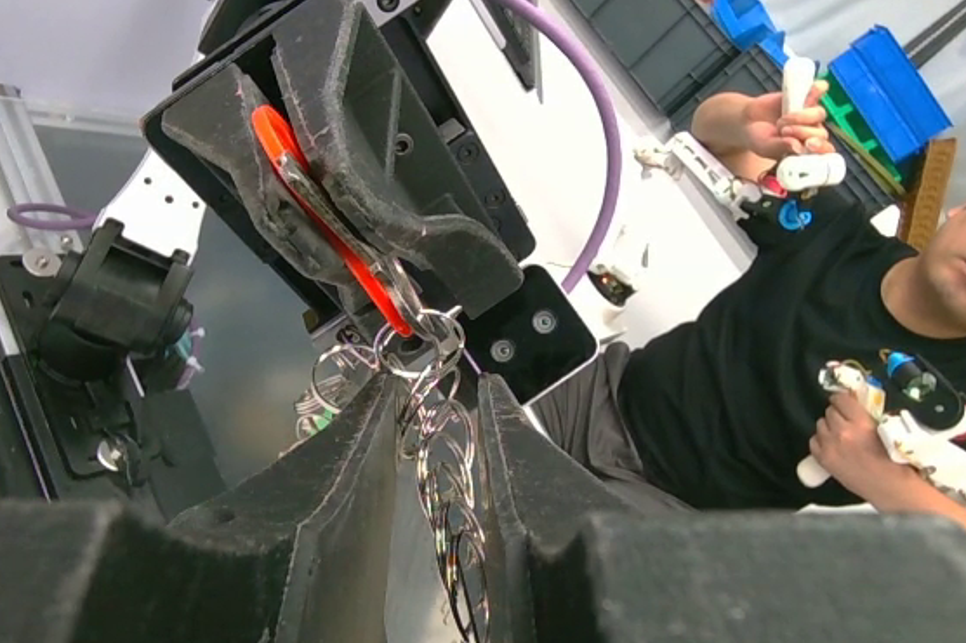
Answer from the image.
[request] What length does the blue bin @ (893, 101) have? Answer in cm. Answer in a sentence.
[reply] The real-world length of the blue bin @ (893, 101) comes to approximately 33 centimetres.
